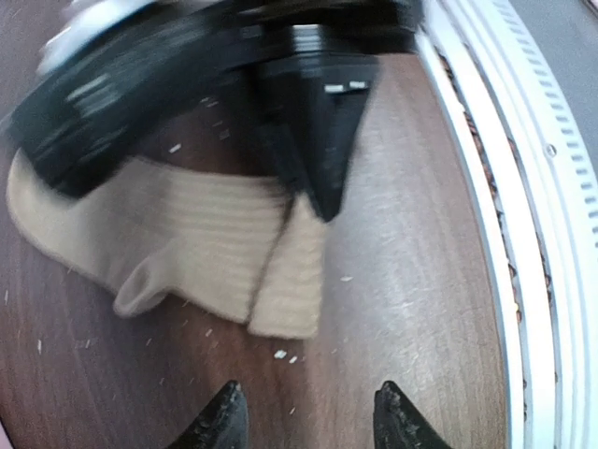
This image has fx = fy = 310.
1. Give the depth of the point at (91, 376) relative to the camera. [centimetres]
14.4
2. Estimate how far the point at (326, 306) lies from the point at (92, 240) in the physical scene. [centimetres]
14.0
3. Given the point at (249, 33) and the point at (92, 240), return the one farther from the camera.
point at (92, 240)
4. From this vantage point, how far off is the point at (297, 430) in centimetres?
14.5
